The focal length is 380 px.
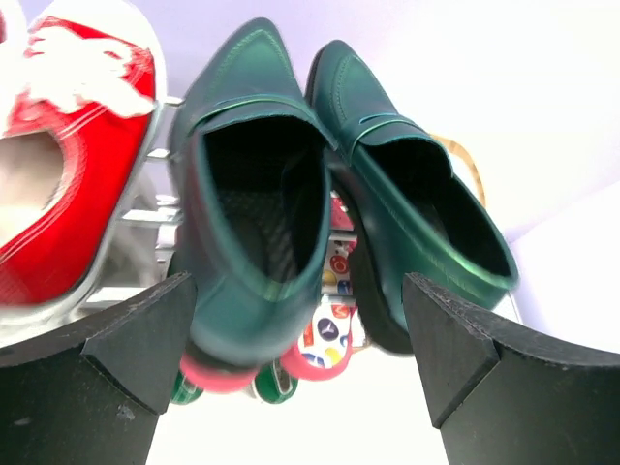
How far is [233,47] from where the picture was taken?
299mm

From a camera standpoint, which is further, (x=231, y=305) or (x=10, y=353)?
(x=231, y=305)

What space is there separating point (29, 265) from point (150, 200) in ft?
0.790

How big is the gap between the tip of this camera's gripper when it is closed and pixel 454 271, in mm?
108

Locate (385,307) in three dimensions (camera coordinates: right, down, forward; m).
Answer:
(0.049, 0.047, 0.257)

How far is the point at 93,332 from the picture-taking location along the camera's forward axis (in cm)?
8.6

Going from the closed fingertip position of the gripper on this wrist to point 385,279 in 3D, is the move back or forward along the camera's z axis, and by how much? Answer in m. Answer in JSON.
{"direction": "forward", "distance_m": 0.109}

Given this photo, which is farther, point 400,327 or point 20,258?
point 400,327

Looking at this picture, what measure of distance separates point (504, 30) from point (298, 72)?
0.798 feet

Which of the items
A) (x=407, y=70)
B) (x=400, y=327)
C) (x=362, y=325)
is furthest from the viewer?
(x=407, y=70)

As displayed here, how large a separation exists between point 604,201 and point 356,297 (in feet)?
2.419

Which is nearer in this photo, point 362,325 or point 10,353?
point 10,353

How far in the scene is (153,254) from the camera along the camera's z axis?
0.365m

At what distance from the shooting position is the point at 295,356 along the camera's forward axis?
0.382 m

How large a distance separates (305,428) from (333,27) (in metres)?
0.545

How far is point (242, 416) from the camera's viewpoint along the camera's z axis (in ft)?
1.795

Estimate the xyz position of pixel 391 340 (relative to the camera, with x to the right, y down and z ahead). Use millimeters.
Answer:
(56, 72, 266)

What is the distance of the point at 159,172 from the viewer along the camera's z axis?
20.52 inches

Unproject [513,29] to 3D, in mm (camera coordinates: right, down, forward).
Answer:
(233, -241, 434)

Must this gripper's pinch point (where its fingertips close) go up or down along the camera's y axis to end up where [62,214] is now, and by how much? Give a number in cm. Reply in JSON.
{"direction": "up", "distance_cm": 2.7}

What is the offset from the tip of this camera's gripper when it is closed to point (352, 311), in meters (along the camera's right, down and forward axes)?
(0.050, 0.067, 0.280)

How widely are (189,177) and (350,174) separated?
0.408 feet

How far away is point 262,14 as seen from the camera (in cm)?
39.4

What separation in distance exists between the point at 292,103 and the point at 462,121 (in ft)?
1.326

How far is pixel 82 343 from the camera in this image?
79 millimetres

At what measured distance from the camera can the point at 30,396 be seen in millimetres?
63

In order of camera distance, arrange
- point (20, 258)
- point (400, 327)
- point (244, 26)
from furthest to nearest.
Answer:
point (244, 26) > point (400, 327) > point (20, 258)
